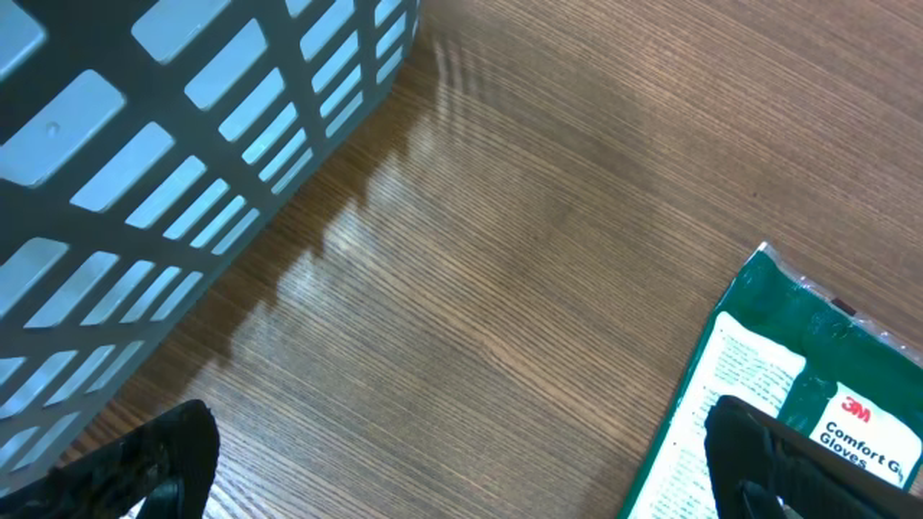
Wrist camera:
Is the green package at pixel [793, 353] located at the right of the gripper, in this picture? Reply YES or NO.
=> YES
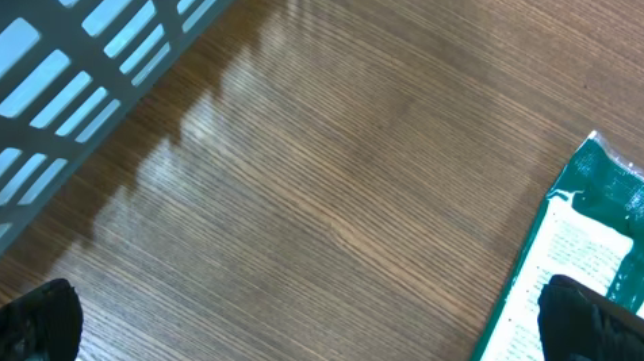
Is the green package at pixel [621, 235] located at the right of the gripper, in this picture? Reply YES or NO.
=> YES
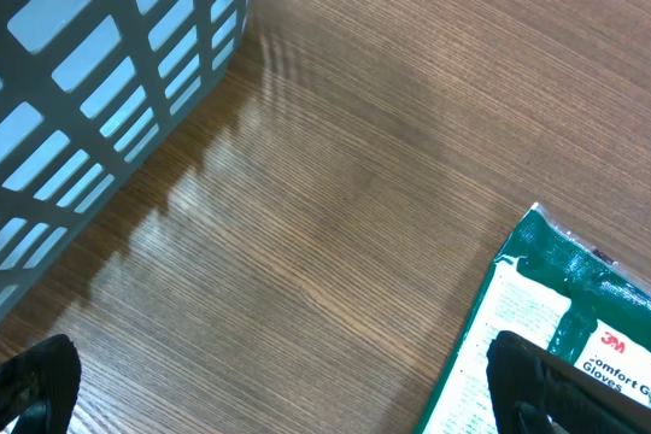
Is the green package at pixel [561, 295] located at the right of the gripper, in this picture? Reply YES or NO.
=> YES
